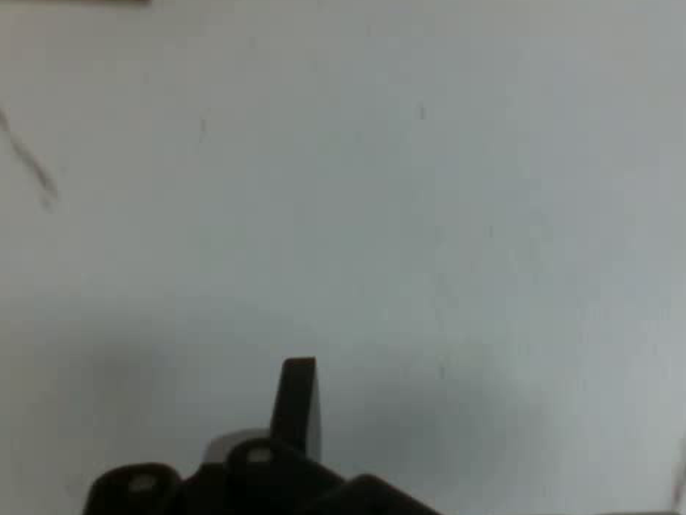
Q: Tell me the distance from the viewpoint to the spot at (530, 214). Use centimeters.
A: 31.8 cm.
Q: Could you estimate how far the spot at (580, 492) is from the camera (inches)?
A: 11.9 in.
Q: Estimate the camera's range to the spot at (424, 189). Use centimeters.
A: 32.2 cm.
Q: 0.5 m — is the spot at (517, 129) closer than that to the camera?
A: Yes.
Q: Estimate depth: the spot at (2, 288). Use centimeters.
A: 32.7 cm.
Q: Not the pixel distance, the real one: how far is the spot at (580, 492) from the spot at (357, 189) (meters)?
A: 0.131 m.
